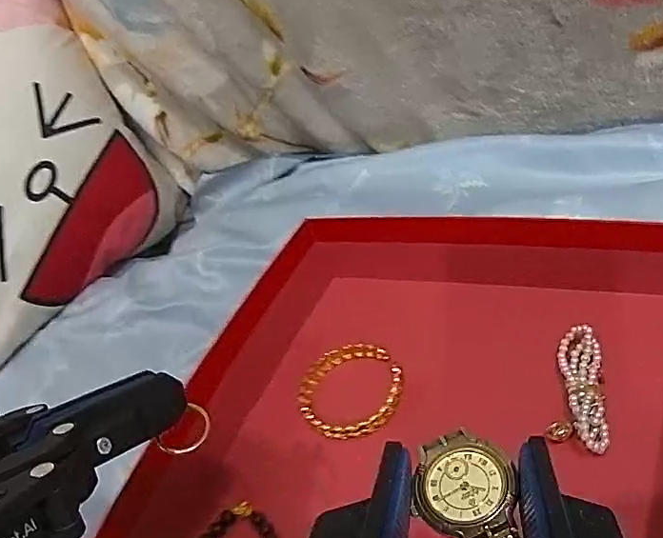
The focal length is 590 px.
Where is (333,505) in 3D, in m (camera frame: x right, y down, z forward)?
(-0.002, 0.110, 0.263)

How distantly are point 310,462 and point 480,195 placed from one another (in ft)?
0.687

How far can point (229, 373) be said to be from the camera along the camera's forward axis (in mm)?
317

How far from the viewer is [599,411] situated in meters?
0.231

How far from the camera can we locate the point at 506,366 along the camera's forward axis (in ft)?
0.929

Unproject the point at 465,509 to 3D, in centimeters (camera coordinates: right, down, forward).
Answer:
(2.5, 4.7, 10.5)

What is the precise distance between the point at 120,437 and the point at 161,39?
1.403ft

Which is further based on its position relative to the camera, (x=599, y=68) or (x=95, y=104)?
(x=95, y=104)

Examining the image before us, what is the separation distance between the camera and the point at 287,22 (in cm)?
42.1

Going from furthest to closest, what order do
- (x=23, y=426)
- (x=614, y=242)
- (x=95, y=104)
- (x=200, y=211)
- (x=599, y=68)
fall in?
(x=200, y=211)
(x=95, y=104)
(x=599, y=68)
(x=614, y=242)
(x=23, y=426)

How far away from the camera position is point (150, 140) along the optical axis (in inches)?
23.99

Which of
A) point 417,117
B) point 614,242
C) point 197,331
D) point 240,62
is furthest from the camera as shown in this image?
point 240,62

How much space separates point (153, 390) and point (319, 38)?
1.045 ft

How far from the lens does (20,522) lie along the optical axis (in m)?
0.111

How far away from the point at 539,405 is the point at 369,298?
5.31 inches

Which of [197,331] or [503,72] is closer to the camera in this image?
[503,72]

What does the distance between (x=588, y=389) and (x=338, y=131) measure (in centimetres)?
32.3

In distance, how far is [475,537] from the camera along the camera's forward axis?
0.344 feet

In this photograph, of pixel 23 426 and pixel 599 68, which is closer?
pixel 23 426

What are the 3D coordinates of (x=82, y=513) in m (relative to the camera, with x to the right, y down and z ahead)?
(-0.161, 0.143, 0.320)

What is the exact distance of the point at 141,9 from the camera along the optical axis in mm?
476

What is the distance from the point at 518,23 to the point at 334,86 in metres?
0.158

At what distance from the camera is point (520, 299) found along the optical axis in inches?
12.29
